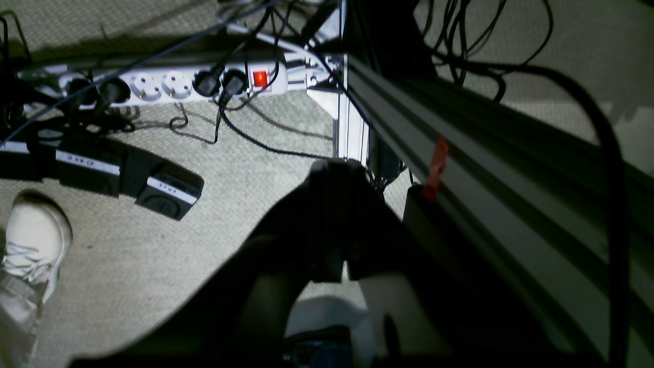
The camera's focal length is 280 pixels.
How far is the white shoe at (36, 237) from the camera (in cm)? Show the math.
Actual size: about 17.8 cm
Endpoints: (22, 278), (50, 200)
Size in the image = sqrt((50 - 22)^2 + (278 - 200)^2) = 83 px
Distance = focal length * actual size / size in the image = 280 * 17.8 / 83 = 60.0 cm
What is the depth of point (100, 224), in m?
0.623
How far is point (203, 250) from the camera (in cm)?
71.8
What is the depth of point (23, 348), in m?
0.560
